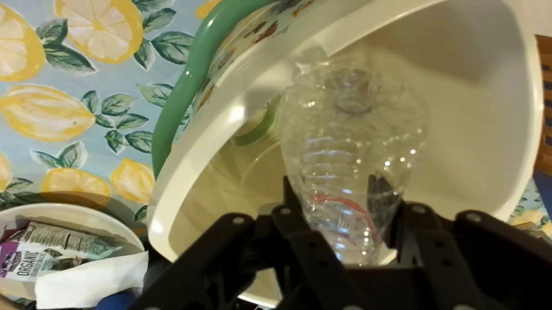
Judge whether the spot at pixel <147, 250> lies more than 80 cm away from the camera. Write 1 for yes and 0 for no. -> 0
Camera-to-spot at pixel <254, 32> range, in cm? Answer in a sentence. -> The spot at pixel <254, 32> sits about 26.0 cm away.
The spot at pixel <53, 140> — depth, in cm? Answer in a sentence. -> I'd say 37.5 cm.
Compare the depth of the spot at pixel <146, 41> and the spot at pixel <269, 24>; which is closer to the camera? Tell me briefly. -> Going with the spot at pixel <269, 24>.
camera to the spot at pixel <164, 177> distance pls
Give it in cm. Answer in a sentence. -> It's about 20.2 cm away.
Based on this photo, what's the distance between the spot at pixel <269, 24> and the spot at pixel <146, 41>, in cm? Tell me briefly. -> Roughly 15.7 cm in a straight line.
